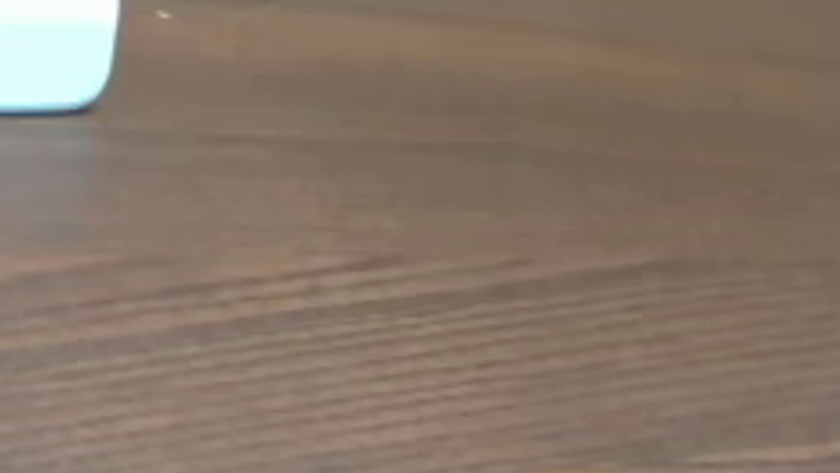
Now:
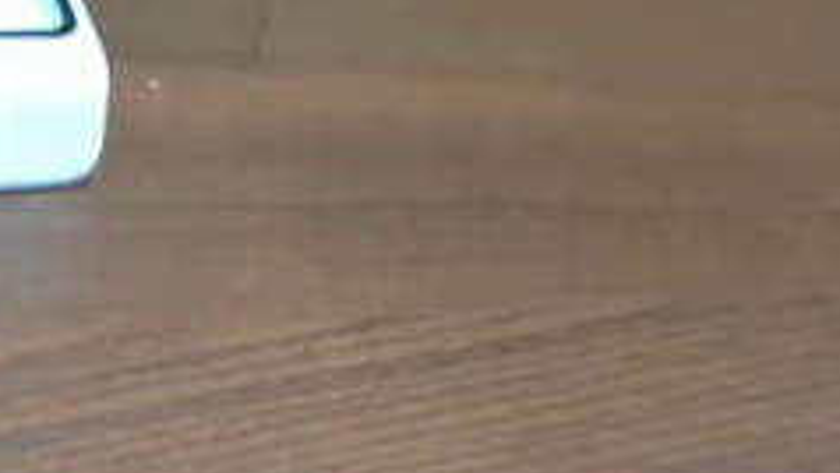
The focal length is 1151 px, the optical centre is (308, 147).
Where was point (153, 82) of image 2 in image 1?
[161, 13]
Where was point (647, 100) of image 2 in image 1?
[658, 58]
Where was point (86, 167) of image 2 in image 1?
[92, 93]
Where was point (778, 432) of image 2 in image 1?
[782, 389]
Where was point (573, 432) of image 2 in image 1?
[578, 379]
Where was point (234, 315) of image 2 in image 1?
[239, 248]
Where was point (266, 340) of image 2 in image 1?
[271, 274]
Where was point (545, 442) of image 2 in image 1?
[550, 388]
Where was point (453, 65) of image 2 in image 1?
[464, 13]
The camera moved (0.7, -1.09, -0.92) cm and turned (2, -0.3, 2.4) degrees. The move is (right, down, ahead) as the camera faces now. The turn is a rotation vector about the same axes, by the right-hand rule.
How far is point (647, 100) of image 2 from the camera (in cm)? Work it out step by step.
Same point in image 1: (658, 58)
Lens distortion: small
Without the rotation = (658, 58) rotated by (-2, 0.3, -2.4) degrees = (661, 84)
Parallax in y = 84 − 100 = -16 px
Pixels from centre = 84 − 147 = -63 px
Depth = (focal length × move down − pixels from centre × move ahead) / parallax = (1151 × (-1.09) − (-63) × (-0.92)) / (-16) = (-1254.59 − 57.96) / (-16) = -1312.55 / (-16) = 82.0 cm
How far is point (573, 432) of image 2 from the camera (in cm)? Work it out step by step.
Same point in image 1: (578, 379)
Lens distortion: small
Without the rotation = (578, 379) rotated by (-2, 0.3, -2.4) degrees = (597, 410)
Parallax in x = 597 − 573 = 24 px
Pixels from centre = 597 − 308 = 289 px
Depth = (focal length × move right − pixels from centre × move ahead) / parallax = (1151 × 0.7 − 289 × (-0.92)) / 24 = (805.7 − (-265.88)) / 24 = 1071.58 / 24 = 44.6 cm
